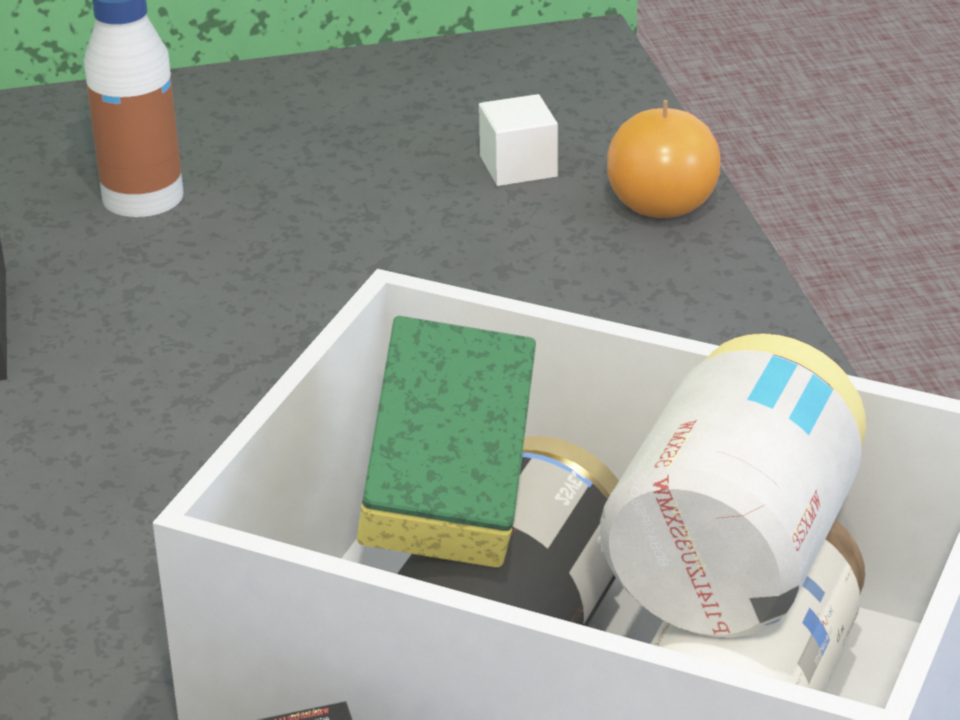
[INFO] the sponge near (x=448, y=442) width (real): 60 millimetres
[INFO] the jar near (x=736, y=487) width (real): 80 millimetres
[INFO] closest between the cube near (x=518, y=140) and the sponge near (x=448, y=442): the sponge
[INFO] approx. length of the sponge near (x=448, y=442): 98 millimetres
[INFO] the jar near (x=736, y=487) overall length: 129 millimetres
